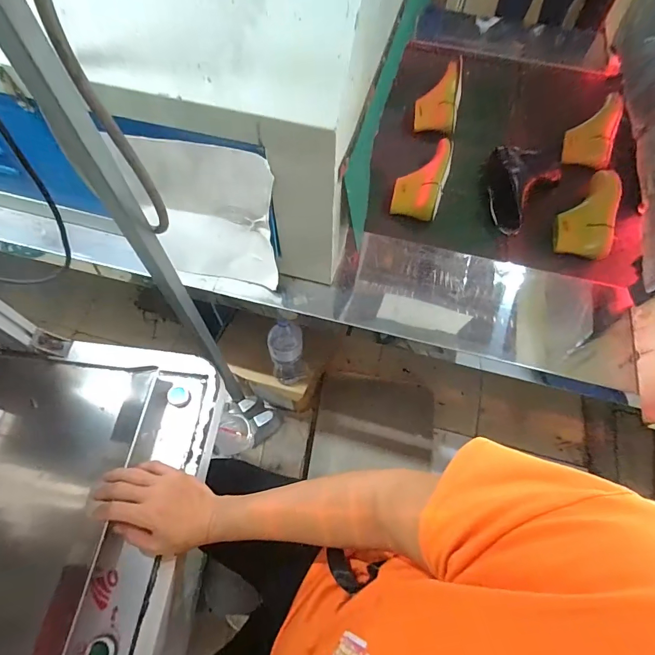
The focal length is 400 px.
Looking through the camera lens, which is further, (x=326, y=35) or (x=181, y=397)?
(x=181, y=397)

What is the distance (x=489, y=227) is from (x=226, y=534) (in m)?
0.815

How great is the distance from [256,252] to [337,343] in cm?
77.4

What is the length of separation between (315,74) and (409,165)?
2.030 ft

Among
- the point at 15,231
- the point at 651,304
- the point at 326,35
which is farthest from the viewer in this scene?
the point at 15,231

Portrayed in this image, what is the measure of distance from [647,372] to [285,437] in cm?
95.6

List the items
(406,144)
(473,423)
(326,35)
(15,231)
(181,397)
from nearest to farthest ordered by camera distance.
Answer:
(326,35) < (181,397) < (15,231) < (406,144) < (473,423)

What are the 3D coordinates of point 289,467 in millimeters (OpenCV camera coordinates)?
(-123, 453, 1289)

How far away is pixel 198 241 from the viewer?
75.2cm

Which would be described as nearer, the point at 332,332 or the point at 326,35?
the point at 326,35

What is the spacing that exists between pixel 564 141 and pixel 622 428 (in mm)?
975

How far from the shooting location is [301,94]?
1.606 ft

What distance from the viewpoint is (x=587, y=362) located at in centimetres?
89.0

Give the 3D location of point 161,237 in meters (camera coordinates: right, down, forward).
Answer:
(-0.317, -0.170, 0.761)

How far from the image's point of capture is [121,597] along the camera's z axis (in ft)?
1.516

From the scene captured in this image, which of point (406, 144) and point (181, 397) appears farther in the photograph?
point (406, 144)

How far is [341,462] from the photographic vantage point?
139.2 centimetres

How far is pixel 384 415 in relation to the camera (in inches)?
58.23

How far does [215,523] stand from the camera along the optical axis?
46.2cm

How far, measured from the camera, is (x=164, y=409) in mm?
566

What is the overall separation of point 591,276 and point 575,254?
61 mm

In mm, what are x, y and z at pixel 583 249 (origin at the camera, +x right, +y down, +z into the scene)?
(582, -176, 908)

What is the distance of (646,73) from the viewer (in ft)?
2.992
